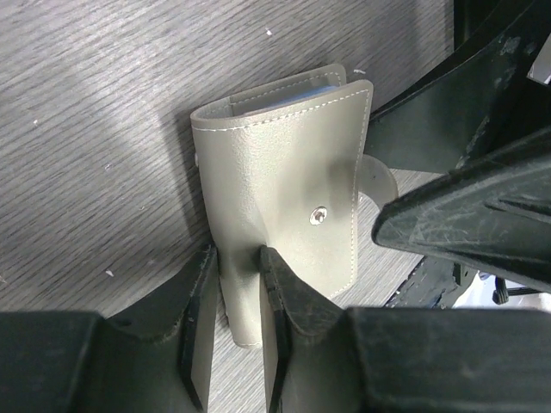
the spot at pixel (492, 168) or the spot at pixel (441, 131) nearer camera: The spot at pixel (492, 168)
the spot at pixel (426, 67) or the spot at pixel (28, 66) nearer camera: The spot at pixel (28, 66)
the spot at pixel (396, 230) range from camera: 12.7 centimetres
